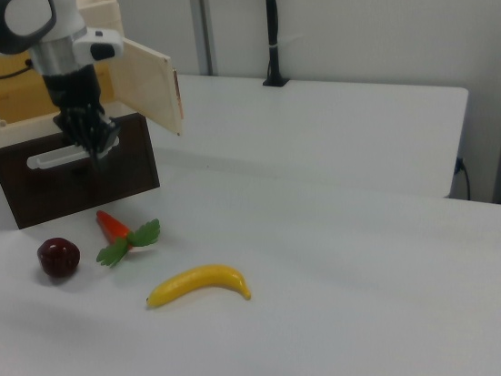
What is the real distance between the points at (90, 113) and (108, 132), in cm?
3.9
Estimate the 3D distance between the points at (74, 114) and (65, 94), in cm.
5.7
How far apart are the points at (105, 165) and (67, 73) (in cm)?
16.8
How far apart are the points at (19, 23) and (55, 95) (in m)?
0.15
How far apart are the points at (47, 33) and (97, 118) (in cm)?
14.3
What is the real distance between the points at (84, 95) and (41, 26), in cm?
13.2
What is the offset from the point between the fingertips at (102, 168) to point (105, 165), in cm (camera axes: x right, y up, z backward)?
0.7, 0.5, 1.4
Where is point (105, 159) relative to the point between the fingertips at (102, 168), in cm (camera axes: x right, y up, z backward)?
0.9, 1.4, 1.6
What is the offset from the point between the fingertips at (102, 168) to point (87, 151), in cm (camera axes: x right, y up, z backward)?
-1.8, 2.6, 2.7
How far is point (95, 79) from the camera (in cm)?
80.9
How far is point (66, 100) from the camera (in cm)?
79.4
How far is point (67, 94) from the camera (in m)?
0.79
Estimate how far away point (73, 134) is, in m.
0.88
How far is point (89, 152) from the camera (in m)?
0.88
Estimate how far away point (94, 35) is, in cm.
77.4
